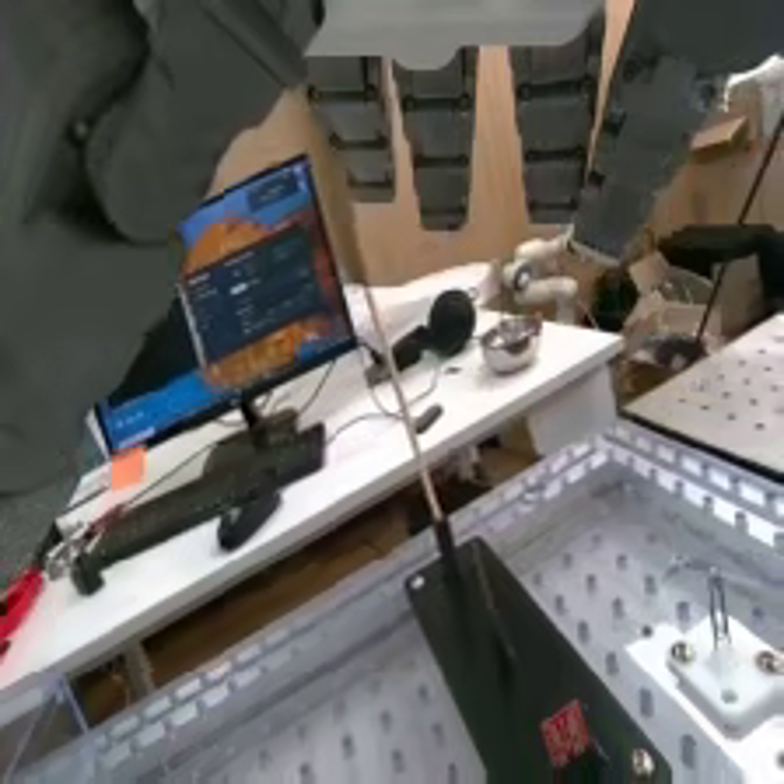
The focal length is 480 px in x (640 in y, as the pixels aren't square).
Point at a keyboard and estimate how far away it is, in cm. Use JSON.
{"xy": [145, 526], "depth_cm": 85.2}
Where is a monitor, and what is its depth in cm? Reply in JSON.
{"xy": [260, 302], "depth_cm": 100.3}
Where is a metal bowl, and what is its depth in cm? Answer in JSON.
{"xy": [509, 348], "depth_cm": 84.0}
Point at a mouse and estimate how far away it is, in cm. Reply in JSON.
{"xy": [239, 526], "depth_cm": 69.5}
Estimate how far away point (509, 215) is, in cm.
284.6
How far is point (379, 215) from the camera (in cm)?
256.0
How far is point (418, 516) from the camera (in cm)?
112.9
